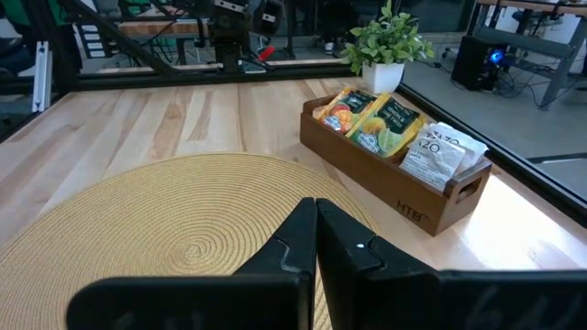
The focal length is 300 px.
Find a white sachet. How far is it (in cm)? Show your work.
Location: (435, 156)
Edge pixels: (411, 147), (454, 171)
Size in the image = √((454 - 411)² + (171 - 147)²) = 49 px
Actual size ≈ 4.9 cm
Distance = focal length · actual size / size in the image = 300 · 4.9 / 49 = 30.0 cm
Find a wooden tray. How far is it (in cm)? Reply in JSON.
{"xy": [433, 207], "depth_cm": 29.4}
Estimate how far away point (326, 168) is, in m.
0.408
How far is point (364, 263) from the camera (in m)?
0.061
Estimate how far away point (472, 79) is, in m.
3.255
